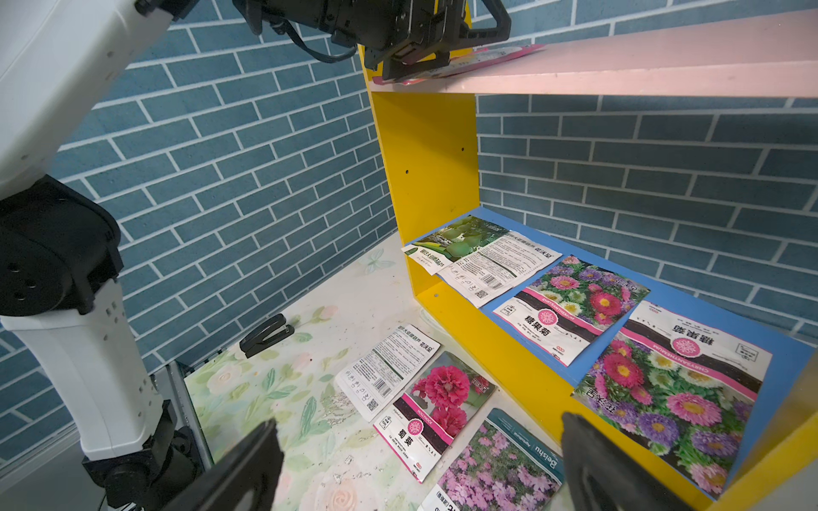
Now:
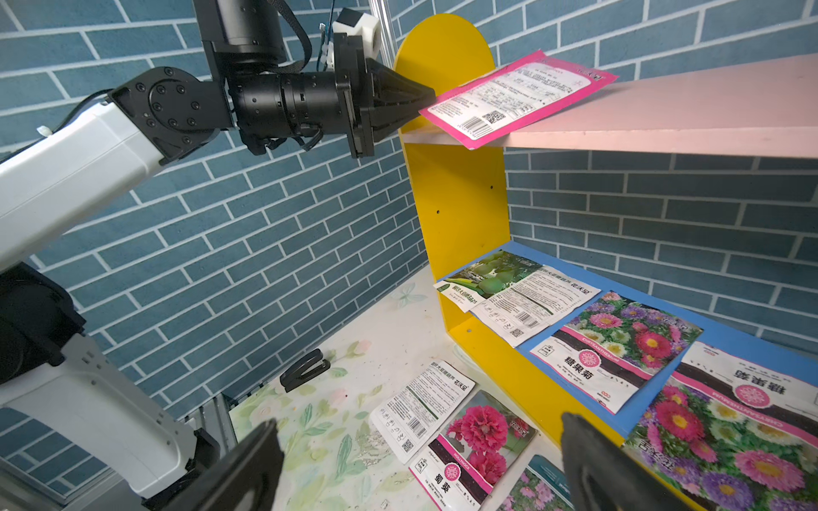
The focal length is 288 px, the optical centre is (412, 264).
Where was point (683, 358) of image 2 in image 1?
[630, 315]
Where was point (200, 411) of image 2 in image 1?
[151, 379]
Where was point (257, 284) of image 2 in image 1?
[211, 245]
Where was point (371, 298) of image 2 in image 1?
[338, 264]
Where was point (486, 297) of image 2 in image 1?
[453, 260]
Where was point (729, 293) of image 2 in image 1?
[674, 260]
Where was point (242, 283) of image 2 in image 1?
[193, 244]
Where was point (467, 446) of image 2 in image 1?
[430, 403]
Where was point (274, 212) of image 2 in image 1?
[227, 166]
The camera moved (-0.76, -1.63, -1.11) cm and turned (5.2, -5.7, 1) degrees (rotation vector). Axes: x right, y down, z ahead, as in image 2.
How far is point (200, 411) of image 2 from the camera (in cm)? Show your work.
Match in image 1: (151, 379)
Lens distortion: small, but non-square pixels can throw off triangulation
Depth by eye ≈ 66.9 cm
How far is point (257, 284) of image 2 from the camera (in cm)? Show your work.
Match in image 1: (211, 245)
Lens distortion: small
With the camera's turn undone = (211, 245) rotated by (-5.2, 5.7, -1) degrees = (251, 275)
Disparity in y = 275 − 284 = -9 px, too small to triangulate
Depth by eye ≈ 69.7 cm
